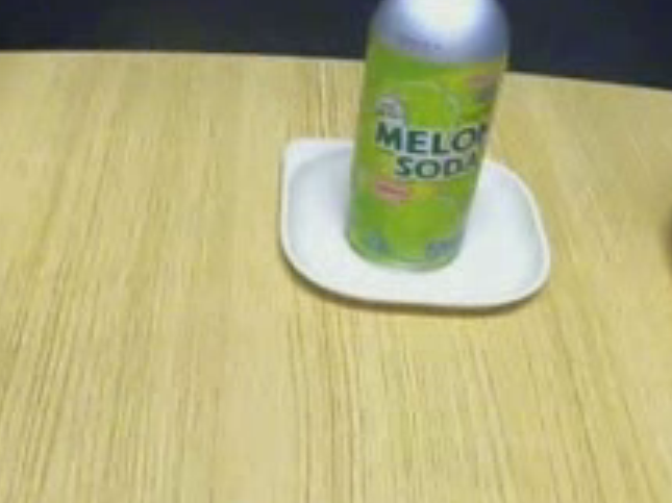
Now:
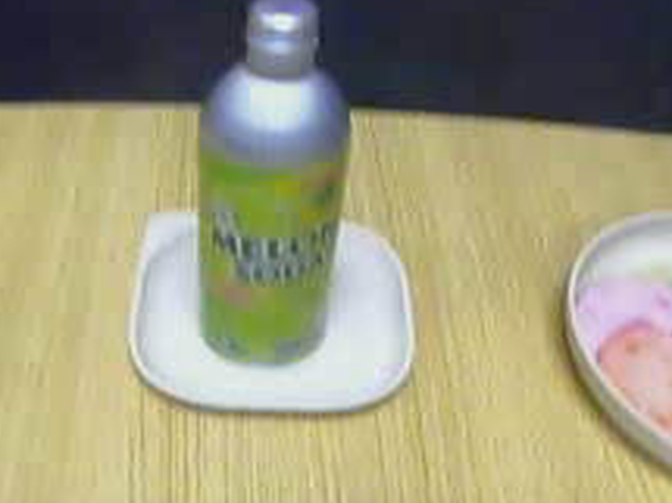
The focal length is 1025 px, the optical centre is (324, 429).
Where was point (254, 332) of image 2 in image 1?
[402, 236]
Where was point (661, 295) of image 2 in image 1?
out of view
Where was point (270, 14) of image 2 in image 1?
out of view
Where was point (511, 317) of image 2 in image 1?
[629, 238]
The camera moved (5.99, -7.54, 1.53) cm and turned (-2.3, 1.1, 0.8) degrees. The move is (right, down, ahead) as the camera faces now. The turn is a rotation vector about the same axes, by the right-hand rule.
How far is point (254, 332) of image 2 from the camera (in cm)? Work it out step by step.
Same point in image 1: (402, 236)
Lens distortion: too large to triangulate
Estimated depth ~ 45.9 cm
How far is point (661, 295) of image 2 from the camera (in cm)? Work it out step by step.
Same point in image 1: out of view, so can't triangulate
Estimated depth ~ 50.7 cm
